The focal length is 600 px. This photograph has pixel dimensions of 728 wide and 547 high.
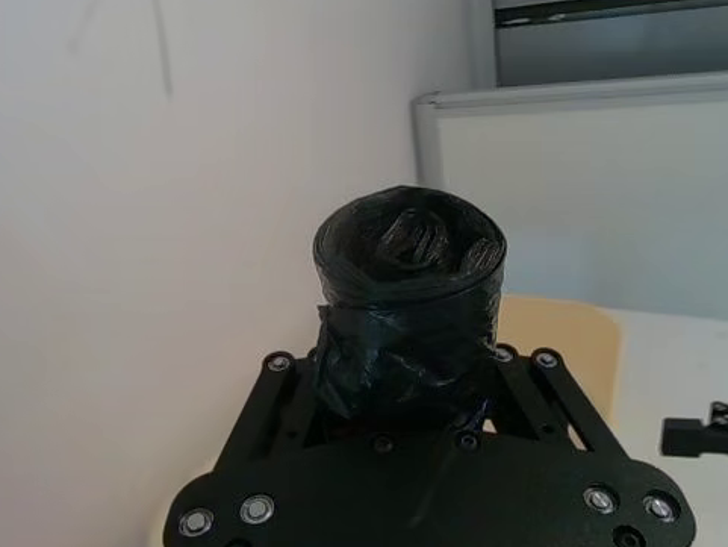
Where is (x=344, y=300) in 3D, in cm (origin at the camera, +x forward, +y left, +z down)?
(13.2, 0.4, 0.6)

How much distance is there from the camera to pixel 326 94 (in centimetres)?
61.5

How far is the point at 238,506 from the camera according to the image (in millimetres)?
122

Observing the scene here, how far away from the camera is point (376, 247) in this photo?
13.9 cm

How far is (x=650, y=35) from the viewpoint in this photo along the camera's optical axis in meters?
0.940

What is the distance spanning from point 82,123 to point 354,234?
293mm

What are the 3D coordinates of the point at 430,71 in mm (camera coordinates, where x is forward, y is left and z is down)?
(862, -98, -296)

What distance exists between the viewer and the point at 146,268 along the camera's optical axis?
42.4 centimetres

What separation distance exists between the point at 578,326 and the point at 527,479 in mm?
477

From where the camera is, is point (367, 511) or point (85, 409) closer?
point (367, 511)

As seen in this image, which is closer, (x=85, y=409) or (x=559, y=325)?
(x=85, y=409)

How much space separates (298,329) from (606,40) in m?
0.749

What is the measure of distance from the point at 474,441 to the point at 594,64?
1.016 meters

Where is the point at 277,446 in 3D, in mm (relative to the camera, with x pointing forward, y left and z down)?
(145, 20, 41)

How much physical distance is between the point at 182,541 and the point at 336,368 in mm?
49

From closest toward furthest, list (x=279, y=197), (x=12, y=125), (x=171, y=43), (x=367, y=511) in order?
(x=367, y=511) < (x=12, y=125) < (x=171, y=43) < (x=279, y=197)

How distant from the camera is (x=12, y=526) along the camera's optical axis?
35.1 cm

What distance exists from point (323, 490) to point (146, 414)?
345 mm

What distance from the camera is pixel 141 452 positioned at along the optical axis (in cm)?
43.2

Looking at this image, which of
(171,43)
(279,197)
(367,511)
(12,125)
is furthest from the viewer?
(279,197)

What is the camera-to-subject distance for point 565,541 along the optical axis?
0.366ft

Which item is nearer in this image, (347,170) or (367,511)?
(367,511)

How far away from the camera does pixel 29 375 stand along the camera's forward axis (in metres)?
0.354
